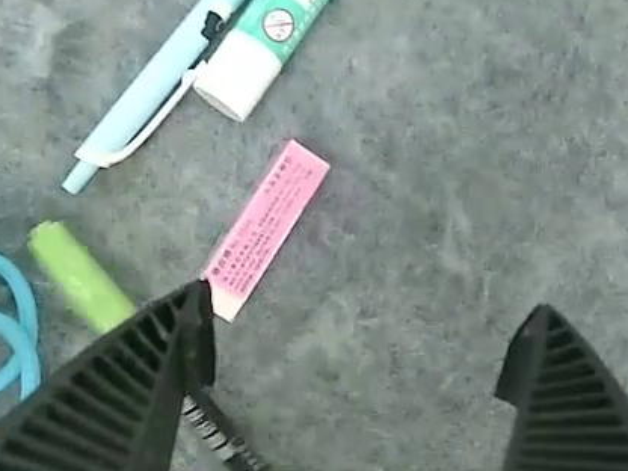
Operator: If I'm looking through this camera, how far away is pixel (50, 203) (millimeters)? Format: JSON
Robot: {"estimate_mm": 206}
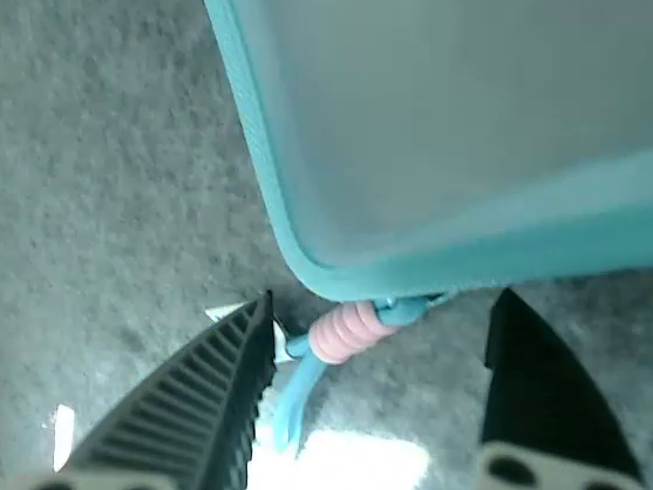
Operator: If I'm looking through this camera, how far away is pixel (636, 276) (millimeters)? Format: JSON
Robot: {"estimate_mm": 124}
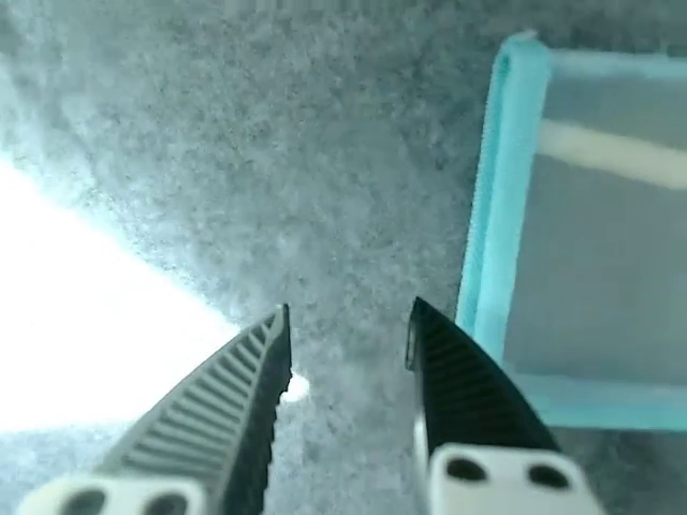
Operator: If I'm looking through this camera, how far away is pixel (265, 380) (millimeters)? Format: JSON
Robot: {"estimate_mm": 103}
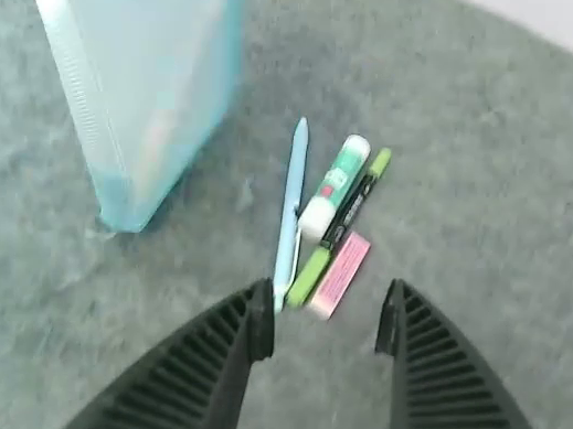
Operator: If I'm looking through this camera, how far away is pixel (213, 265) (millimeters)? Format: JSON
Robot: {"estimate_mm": 320}
